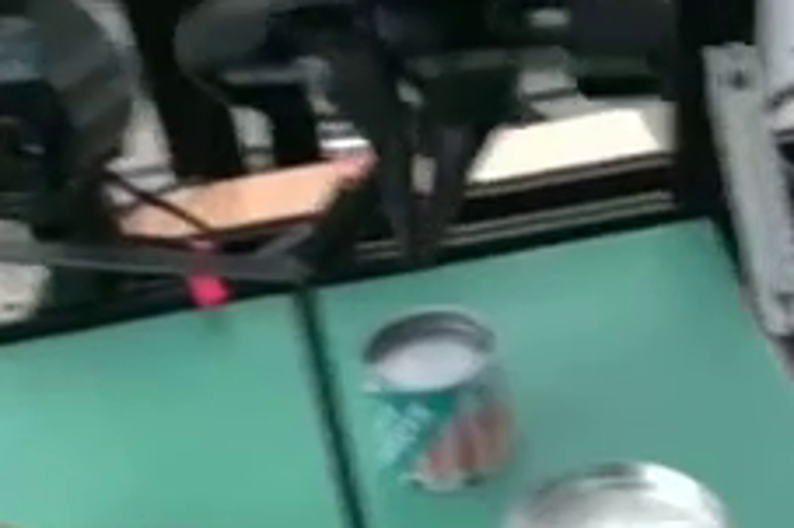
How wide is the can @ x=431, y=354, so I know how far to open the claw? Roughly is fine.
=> 6 cm
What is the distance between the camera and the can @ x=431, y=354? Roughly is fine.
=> 49 cm
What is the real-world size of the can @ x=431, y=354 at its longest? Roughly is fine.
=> 8 cm
